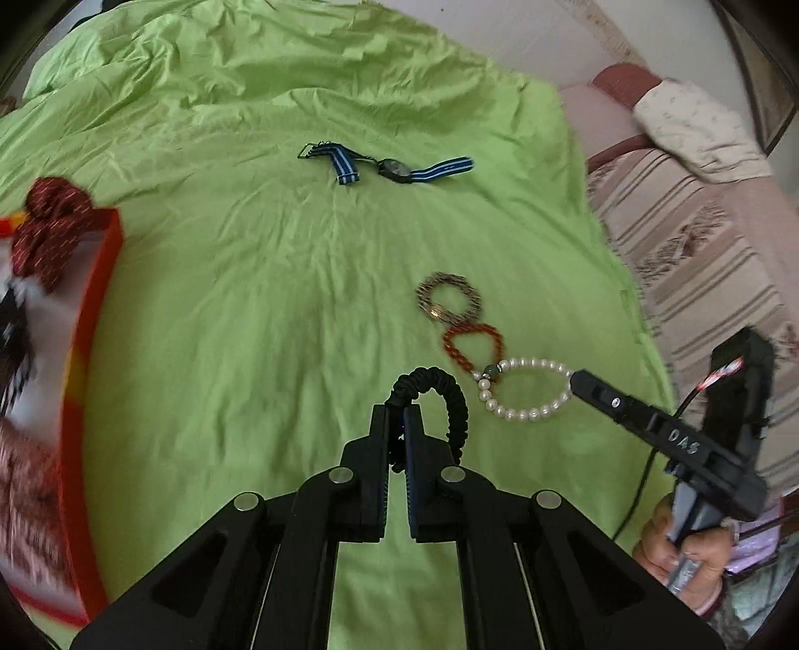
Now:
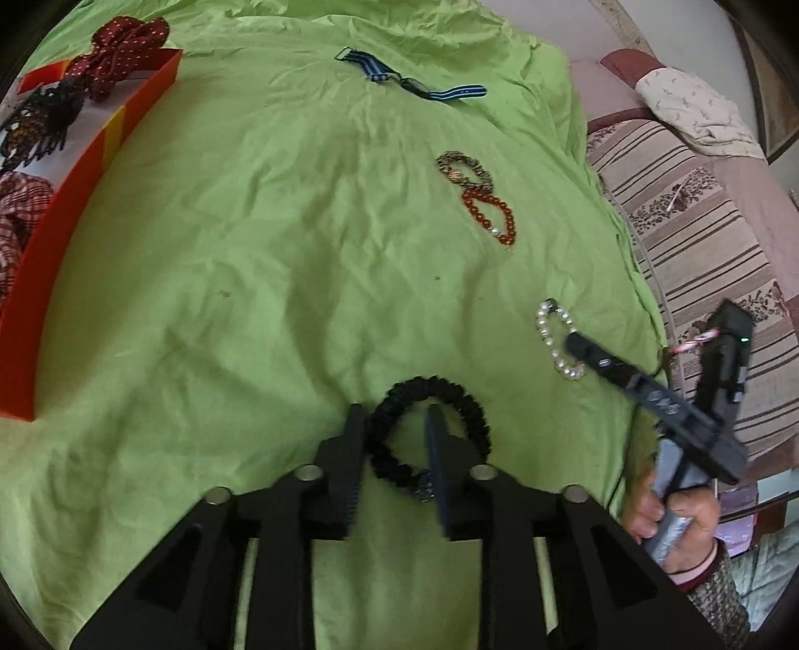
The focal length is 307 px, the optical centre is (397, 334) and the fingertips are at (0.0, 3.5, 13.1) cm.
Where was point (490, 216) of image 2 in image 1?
[476, 353]
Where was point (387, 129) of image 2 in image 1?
[357, 268]
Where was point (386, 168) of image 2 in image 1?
[354, 343]
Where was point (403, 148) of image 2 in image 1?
[376, 293]
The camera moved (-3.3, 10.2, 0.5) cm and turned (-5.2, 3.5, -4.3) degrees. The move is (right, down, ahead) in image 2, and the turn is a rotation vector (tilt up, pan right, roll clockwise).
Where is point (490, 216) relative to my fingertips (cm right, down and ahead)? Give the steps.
In image 1: (476, 353)
Lens distortion: too large to triangulate
Depth by eye ~ 24.5 cm
Right of the camera ~ 8.1 cm
Down from the camera ~ -10.2 cm
Offset = (right, down, depth) - fingertips = (8.1, -10.2, 24.5) - (0.0, 3.5, 13.1) = (8.1, -13.7, 11.4) cm
Would closing now pinch that exact spot? no
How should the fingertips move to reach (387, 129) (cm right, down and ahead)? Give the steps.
In image 1: (357, 268)
Lens distortion: too large to triangulate
Depth by eye ~ 22.0 cm
Right of the camera ~ -0.8 cm
Down from the camera ~ -17.5 cm
Offset = (right, down, depth) - fingertips = (-0.8, -17.5, 22.0) - (0.0, 3.5, 13.1) = (-0.8, -21.0, 8.9) cm
Would closing now pinch that exact spot? no
